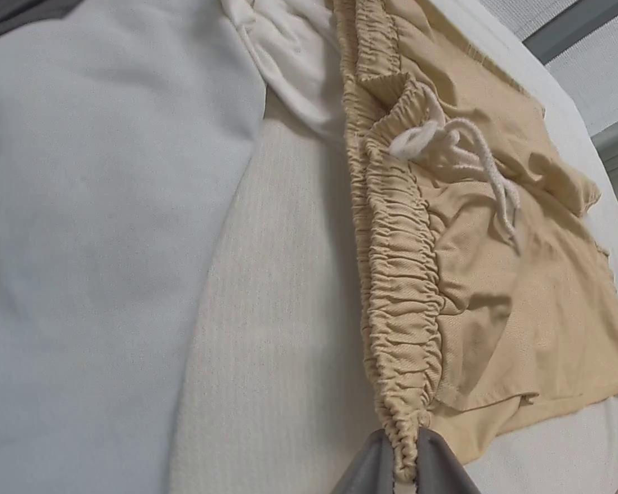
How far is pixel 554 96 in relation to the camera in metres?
0.635

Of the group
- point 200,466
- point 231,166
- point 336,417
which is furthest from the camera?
point 231,166

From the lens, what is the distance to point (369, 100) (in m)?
0.142

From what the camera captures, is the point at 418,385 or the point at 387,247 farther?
the point at 387,247

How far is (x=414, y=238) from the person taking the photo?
10.9cm

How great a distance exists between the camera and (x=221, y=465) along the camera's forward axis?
0.272ft

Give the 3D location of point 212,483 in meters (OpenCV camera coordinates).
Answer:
(-0.038, 0.075, 0.079)

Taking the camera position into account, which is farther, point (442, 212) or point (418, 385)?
point (442, 212)

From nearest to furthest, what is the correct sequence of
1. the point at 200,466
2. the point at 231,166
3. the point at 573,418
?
the point at 200,466
the point at 231,166
the point at 573,418

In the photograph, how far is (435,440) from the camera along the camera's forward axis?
0.214ft

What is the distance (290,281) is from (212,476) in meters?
0.078

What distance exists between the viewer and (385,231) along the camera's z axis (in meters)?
0.108

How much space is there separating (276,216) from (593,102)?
1864mm

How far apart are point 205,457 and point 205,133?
0.123 metres

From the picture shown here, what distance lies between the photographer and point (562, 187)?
0.704 feet

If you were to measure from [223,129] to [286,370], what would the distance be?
0.106 meters

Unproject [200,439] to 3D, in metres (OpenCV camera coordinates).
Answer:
(-0.040, 0.061, 0.085)

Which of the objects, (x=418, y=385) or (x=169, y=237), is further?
(x=169, y=237)

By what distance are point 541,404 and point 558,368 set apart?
4.0 centimetres

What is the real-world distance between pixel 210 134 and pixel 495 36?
764 mm

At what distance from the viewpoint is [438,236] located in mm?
115

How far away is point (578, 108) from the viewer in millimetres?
1044

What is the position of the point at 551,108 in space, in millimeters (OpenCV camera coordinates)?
(569, -378, 521)
